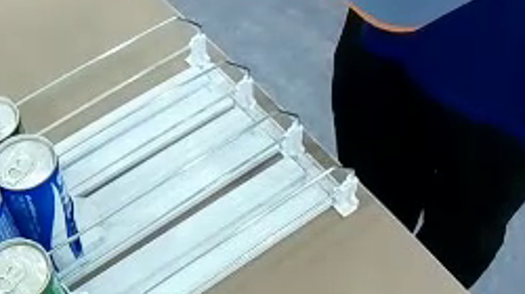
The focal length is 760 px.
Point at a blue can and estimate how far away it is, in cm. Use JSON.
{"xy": [26, 164], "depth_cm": 55.4}
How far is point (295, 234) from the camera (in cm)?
66.8
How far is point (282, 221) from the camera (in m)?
0.670
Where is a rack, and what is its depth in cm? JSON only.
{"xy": [187, 179], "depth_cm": 69.9}
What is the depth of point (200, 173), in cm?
70.2
